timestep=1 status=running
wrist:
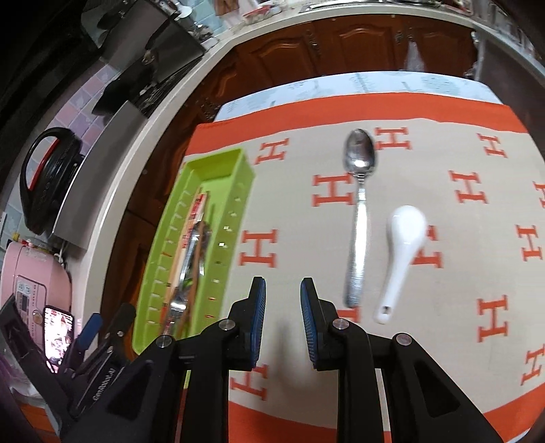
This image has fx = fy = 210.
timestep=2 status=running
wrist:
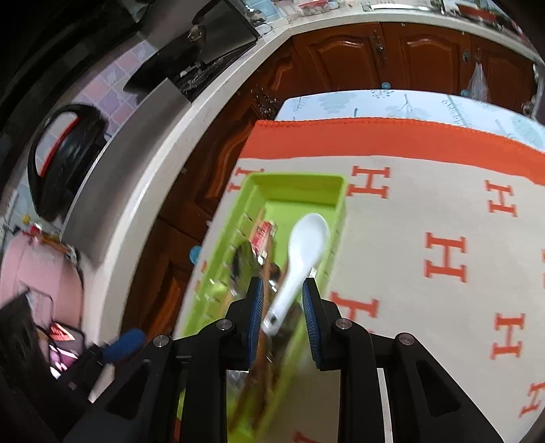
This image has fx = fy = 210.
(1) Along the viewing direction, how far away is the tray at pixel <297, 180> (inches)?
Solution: 7.5
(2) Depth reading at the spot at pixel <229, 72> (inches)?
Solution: 13.7
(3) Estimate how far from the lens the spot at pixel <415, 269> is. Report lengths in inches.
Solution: 6.0
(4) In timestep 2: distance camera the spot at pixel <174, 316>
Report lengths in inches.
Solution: 13.0
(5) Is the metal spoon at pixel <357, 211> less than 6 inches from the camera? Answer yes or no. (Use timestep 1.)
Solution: No.
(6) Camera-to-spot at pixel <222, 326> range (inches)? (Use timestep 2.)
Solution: 3.0
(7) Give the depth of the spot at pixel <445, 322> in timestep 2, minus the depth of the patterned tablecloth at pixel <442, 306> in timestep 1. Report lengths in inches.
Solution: -0.8
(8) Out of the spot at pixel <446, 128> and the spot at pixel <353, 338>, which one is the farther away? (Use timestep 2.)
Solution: spot at pixel <446, 128>
